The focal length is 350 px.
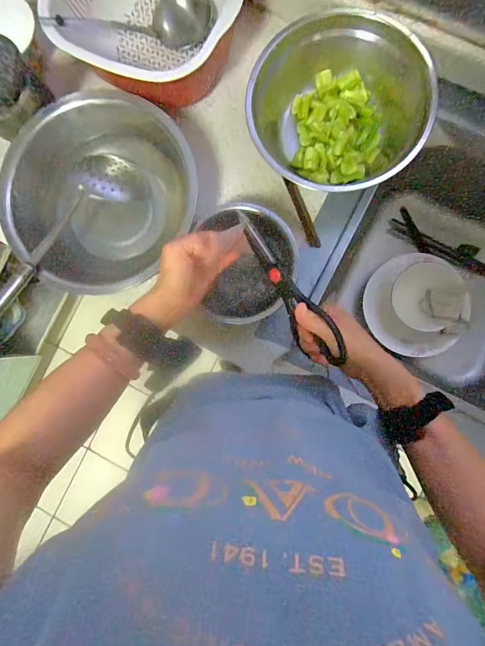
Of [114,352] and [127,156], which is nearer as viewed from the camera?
[114,352]

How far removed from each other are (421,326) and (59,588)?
2.123 ft

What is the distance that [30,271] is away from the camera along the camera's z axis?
0.483 m

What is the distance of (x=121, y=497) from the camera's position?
0.230 m

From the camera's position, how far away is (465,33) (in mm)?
456

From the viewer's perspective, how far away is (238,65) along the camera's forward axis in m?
0.541

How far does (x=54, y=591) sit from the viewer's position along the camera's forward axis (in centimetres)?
20.3

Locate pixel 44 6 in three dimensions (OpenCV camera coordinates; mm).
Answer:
(-264, -423, 475)

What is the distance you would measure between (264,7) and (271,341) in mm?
488

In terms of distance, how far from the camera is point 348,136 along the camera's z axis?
507 millimetres

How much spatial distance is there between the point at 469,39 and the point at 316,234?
0.314 metres

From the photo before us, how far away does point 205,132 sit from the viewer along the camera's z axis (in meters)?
0.555

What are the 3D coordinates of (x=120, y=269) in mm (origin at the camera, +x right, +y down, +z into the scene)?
(-196, -85, 562)

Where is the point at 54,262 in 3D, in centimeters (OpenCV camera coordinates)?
(-26.9, -8.6, 50.5)

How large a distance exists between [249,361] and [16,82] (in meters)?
0.487

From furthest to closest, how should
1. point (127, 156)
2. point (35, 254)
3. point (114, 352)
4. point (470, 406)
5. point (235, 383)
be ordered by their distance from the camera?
point (470, 406)
point (127, 156)
point (35, 254)
point (235, 383)
point (114, 352)

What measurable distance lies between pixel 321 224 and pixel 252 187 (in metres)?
0.123

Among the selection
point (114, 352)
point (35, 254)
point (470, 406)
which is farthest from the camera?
point (470, 406)

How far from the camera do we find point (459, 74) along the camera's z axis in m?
0.492

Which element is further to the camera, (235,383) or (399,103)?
(399,103)

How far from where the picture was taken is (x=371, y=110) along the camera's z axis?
52.8 centimetres

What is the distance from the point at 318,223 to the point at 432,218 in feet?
0.872
